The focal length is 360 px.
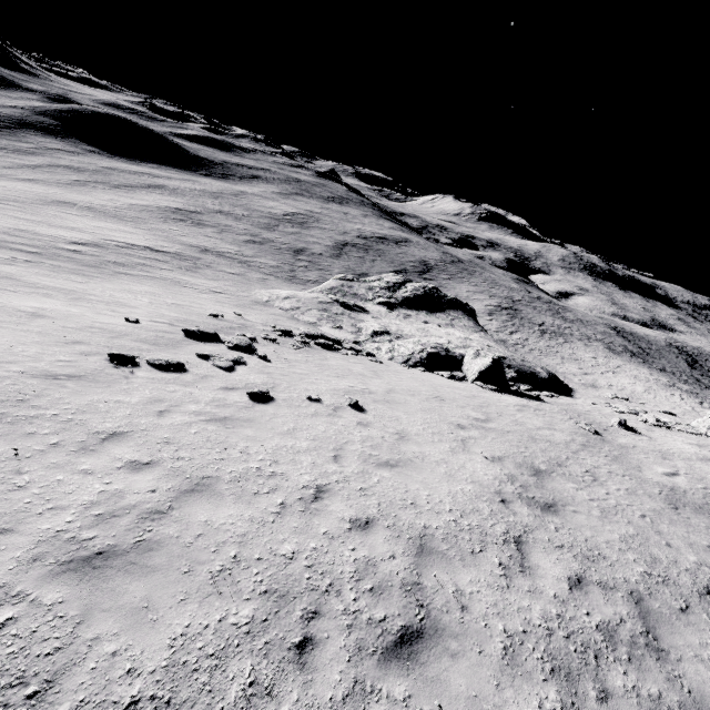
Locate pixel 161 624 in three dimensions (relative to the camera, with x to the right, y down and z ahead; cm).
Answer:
(-223, 309, 408)

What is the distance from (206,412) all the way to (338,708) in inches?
253

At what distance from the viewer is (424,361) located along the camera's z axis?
2272 centimetres

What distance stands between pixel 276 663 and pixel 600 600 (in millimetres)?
5819

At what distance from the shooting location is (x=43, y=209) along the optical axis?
38.0 m

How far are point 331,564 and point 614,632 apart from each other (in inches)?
189

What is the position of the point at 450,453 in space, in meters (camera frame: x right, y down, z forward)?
(2.74, 2.80, 10.13)

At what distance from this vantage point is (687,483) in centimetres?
1225

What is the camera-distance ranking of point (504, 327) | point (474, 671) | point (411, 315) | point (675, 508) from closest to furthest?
point (474, 671)
point (675, 508)
point (411, 315)
point (504, 327)

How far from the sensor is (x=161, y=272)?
1091 inches

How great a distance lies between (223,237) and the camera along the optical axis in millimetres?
53750

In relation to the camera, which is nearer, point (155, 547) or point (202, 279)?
point (155, 547)

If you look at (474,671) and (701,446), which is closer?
(474,671)

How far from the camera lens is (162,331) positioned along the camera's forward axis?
47.7 feet

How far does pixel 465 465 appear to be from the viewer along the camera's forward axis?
31.7 ft

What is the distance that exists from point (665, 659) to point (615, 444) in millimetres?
10681

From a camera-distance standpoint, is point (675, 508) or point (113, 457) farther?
point (675, 508)

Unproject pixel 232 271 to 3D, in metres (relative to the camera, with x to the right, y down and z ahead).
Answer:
(-13.09, -8.94, 37.91)

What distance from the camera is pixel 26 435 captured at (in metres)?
6.24

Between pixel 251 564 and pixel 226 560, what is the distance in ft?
1.13

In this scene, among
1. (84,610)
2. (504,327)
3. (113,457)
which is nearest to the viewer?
(84,610)

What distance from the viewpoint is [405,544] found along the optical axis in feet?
20.7

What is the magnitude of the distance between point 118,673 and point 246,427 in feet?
16.9
